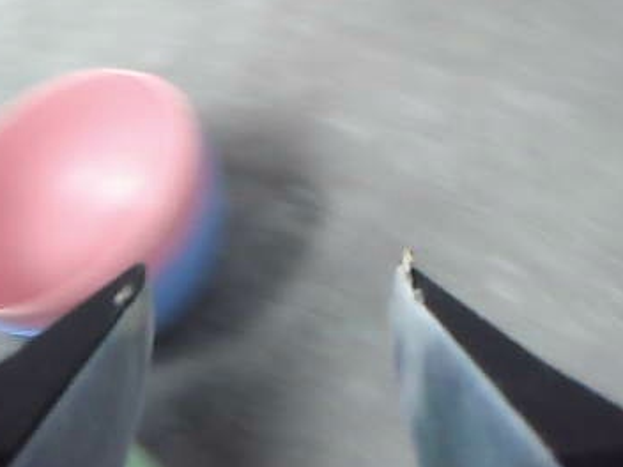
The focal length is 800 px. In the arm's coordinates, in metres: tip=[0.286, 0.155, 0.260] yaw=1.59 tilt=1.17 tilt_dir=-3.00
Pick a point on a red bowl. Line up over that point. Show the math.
Red bowl: at (68, 191)
Going straight down, the gripper lands: below the image
Gap right in the image ~ -0.179 m
Gap up in the image ~ 0.226 m
Image right, in the arm's axes = (cos(yaw), sin(yaw)) = (cos(1.59), sin(1.59)) = (-0.019, 1.000)
Image up, in the arm's axes = (-sin(yaw), cos(yaw)) = (-1.000, -0.019)
Move = gap right * image right + gap up * image up = -0.179 * (-0.019, 1.000) + 0.226 * (-1.000, -0.019) = (-0.223, -0.183) m
New position = tip + move = (0.286, 0.155) + (-0.223, -0.183) = (0.063, -0.028) m
Length of the move = sqrt((-0.223)**2 + (-0.183)**2) = 0.288 m
Lined up before the move (within 0.02 m)? 0.288 >= 0.02, so no
